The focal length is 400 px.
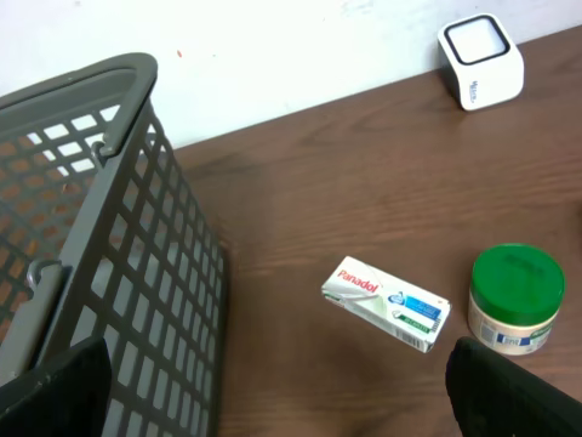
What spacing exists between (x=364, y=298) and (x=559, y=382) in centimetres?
17.6

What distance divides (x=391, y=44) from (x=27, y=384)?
692mm

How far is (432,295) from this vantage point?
15.13 inches

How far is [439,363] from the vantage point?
372mm

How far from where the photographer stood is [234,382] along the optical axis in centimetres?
41.1

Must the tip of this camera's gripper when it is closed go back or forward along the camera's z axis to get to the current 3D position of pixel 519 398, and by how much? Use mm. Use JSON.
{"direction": "back", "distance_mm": 26}

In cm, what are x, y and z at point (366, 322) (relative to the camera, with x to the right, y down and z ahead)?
(7.9, 10.9, 41.8)

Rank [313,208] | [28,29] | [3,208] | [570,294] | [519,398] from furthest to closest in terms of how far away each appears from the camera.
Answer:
1. [28,29]
2. [313,208]
3. [3,208]
4. [570,294]
5. [519,398]

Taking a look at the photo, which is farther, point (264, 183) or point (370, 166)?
point (264, 183)

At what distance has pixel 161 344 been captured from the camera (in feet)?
0.95

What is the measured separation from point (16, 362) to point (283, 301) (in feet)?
1.08

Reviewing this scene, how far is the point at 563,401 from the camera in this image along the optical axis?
0.07 metres

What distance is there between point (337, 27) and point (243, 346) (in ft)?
1.63

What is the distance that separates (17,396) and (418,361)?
37.2 centimetres

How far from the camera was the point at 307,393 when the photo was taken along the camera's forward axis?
0.38m

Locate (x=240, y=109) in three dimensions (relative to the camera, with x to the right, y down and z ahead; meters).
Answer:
(-0.092, -0.197, 0.714)

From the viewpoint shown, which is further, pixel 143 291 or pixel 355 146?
pixel 355 146

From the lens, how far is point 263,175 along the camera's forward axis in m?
0.63

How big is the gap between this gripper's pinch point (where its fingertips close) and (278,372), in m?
0.34

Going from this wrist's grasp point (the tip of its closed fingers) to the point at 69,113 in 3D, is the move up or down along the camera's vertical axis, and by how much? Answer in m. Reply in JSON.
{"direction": "up", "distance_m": 0.136}

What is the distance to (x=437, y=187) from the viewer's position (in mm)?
511

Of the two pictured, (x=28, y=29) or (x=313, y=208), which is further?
(x=28, y=29)

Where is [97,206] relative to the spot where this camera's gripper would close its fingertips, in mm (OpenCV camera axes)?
(-107, -40, 126)

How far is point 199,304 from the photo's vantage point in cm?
37.5

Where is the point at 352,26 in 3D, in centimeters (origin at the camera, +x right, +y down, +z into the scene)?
(9.6, -30.3, 62.2)

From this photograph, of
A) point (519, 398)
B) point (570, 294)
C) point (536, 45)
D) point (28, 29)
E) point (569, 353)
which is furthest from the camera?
point (536, 45)

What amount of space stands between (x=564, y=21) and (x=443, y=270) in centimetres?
50.7
